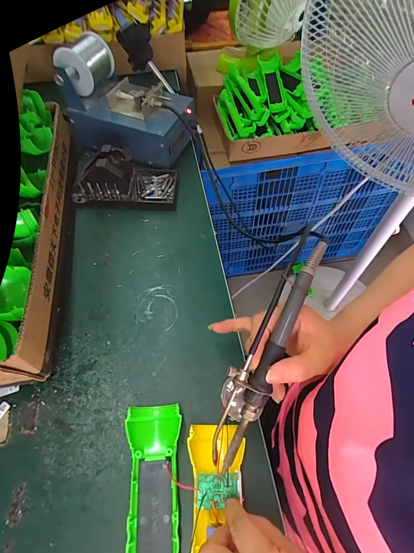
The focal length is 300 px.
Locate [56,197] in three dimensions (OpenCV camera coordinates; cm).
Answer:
(-19.9, -10.4, 39.8)

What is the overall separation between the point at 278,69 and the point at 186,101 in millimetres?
391

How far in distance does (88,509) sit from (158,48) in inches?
31.45

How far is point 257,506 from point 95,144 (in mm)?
563

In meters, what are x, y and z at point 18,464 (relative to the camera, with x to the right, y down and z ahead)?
(-0.183, 0.182, 0.291)

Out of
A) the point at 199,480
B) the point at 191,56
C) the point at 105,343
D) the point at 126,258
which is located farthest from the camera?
the point at 191,56

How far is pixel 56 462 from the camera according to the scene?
29.2 cm

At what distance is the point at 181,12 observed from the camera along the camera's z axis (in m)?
0.62

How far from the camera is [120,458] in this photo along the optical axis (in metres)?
0.29

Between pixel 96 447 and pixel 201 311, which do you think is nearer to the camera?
pixel 96 447

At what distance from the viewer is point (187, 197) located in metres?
0.48

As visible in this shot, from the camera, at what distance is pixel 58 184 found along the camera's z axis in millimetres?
408

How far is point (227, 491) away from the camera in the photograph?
0.26 m

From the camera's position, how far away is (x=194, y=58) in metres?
0.84

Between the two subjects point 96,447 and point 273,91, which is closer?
point 96,447

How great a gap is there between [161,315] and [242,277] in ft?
2.95

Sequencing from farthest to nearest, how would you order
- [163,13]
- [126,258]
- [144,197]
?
[163,13] > [144,197] > [126,258]

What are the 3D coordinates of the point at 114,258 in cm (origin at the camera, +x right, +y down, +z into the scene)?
(-12.9, -2.5, 41.6)

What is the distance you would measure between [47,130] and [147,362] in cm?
34.6

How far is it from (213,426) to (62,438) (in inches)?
5.99

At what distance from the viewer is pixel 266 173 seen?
81.3cm

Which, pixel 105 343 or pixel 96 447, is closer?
pixel 96 447

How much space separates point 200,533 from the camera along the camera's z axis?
251 mm
